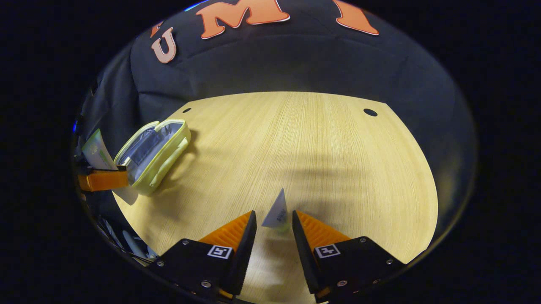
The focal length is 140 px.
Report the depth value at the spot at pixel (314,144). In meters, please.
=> 0.296 meters, roughly.
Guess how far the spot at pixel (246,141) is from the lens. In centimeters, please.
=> 33.6 centimeters.
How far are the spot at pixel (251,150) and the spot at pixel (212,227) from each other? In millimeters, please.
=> Best guess: 205 millimeters.
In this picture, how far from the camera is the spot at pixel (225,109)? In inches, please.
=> Roughly 19.4 inches from the viewpoint.
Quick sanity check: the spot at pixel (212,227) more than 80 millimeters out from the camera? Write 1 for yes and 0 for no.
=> 1
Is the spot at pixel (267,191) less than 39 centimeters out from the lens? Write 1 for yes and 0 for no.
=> 1
